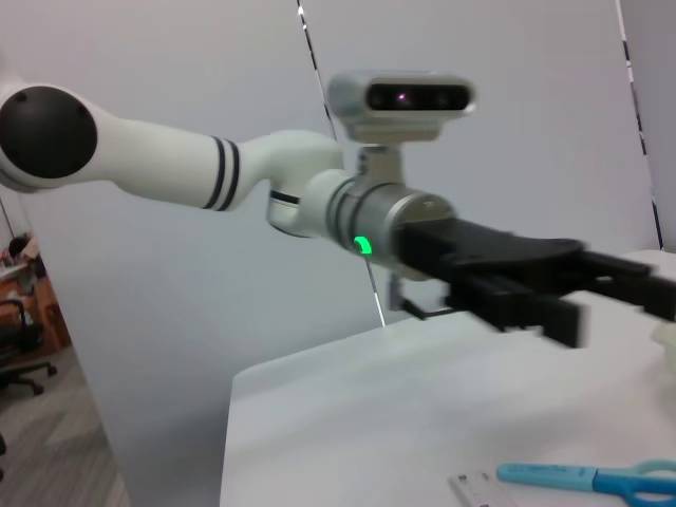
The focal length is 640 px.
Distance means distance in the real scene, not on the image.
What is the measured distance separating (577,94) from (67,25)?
0.65 metres

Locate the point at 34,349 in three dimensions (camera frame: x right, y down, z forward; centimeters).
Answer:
(-246.0, 74.1, 511.0)

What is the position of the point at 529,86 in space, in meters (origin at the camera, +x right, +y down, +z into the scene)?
(0.242, -0.223, 0.846)

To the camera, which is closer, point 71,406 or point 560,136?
point 560,136

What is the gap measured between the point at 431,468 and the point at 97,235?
1.760 feet

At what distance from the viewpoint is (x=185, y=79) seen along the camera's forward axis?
2.613ft

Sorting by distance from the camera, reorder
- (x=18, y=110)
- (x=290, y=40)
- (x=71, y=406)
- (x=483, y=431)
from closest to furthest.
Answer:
(x=18, y=110)
(x=483, y=431)
(x=290, y=40)
(x=71, y=406)

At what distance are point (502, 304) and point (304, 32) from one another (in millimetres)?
587

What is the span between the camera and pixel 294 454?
56.7 cm

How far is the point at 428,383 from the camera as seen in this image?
0.64 metres

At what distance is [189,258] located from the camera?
83.4 centimetres

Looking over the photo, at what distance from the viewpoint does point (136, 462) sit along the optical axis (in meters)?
0.87

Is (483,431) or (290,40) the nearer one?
(483,431)

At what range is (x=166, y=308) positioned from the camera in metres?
0.84

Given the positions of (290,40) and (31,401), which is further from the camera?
(31,401)

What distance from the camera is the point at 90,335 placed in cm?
83.7

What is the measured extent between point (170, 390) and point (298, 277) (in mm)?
227

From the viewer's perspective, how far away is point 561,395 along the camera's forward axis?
0.54 meters

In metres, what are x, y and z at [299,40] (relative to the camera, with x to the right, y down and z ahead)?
(-0.058, -0.270, 0.808)

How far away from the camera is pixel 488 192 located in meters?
0.87

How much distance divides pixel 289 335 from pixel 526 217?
361mm

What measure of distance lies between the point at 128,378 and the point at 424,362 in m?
0.41

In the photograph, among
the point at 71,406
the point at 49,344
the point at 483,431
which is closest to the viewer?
the point at 483,431
